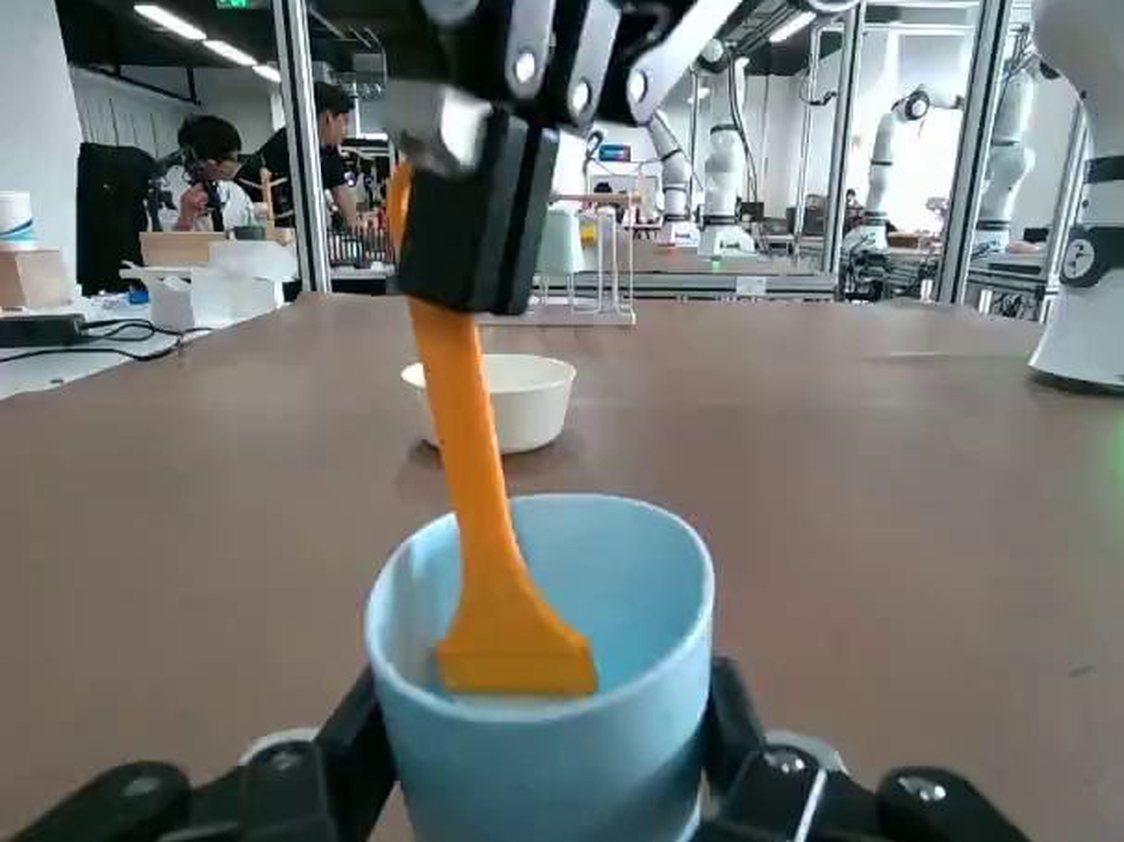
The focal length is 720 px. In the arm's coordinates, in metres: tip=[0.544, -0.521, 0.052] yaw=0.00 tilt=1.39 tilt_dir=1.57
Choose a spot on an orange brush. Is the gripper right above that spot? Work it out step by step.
Orange brush: pixel (509, 644)
Going straight down, the gripper lands at: (558, 683)
Offset right in the image ≈ -0.009 m
Offset up in the image ≈ -0.013 m (measured parallel to the ground, though from here the point appears above the landing spot)
Image right, in the arm's axes = (cos(yaw), sin(yaw)) = (cos(0.00), sin(0.00)) = (1.000, 0.000)
Image up, in the arm's axes = (-sin(yaw), cos(yaw)) = (0.000, 1.000)
Move = offset right × image right + offset up × image up = -0.009 × (1.000, 0.000) + (-0.013) × (0.000, 1.000) = (-0.009, -0.013) m
Target = tip + move = (0.544, -0.521) + (-0.009, -0.013) = (0.535, -0.534) m
Distance to move = √((-0.009)² + (-0.013)²) = 0.016 m
Lined up (within 0.02 m)? 0.016 < 0.02, so yes
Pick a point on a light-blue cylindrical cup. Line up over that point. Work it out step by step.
Light-blue cylindrical cup: pixel (525, 792)
Going straight down, the gripper lands at: (558, 683)
Offset right in the image ≈ -0.002 m
Offset up in the image ≈ -0.047 m
Image right, in the arm's axes = (cos(yaw), sin(yaw)) = (cos(0.00), sin(0.00)) = (1.000, 0.000)
Image up, in the arm's axes = (-sin(yaw), cos(yaw)) = (0.000, 1.000)
Move = offset right × image right + offset up × image up = -0.002 × (1.000, 0.000) + (-0.047) × (0.000, 1.000) = (-0.002, -0.047) m
Target = tip + move = (0.544, -0.521) + (-0.002, -0.047) = (0.542, -0.568) m
Distance to move = √((-0.002)² + (-0.047)²) = 0.047 m
Lined up to begin with (within 0.02 m)? 0.047 ≥ 0.02, so no
